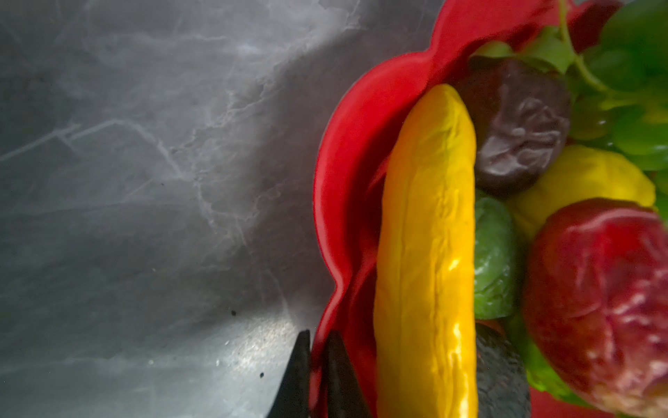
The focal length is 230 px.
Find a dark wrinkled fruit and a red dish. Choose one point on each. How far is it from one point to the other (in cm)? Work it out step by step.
Dark wrinkled fruit: pixel (516, 99), depth: about 8.8 cm
Red dish: pixel (372, 110), depth: about 8.4 cm
Gap in the image plane: about 5.6 cm
Depth gap = 8.8 - 8.4 = 0.4 cm
Straight-line distance = sqrt(gap in the image plane^2 + depth gap^2) = sqrt(5.6^2 + 0.4^2) = 5.6 cm
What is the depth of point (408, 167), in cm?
7.6
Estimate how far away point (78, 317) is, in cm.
10.1
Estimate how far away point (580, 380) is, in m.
0.078
